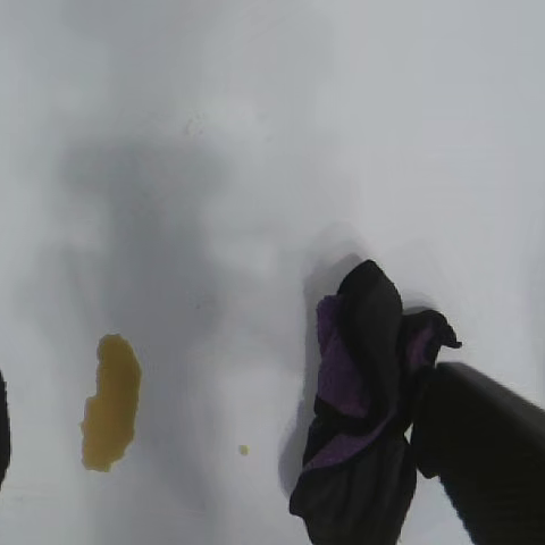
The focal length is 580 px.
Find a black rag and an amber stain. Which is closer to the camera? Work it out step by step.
Black rag: at (366, 409), depth ≈ 24.1 cm
Amber stain: at (112, 402), depth ≈ 33.0 cm
Compare the depths: 24.1 < 33.0
Answer: black rag
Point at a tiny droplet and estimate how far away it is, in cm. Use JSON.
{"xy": [243, 450], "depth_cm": 29.8}
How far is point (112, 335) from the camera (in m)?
0.333
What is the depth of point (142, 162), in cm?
33.2
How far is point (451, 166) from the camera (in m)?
0.268
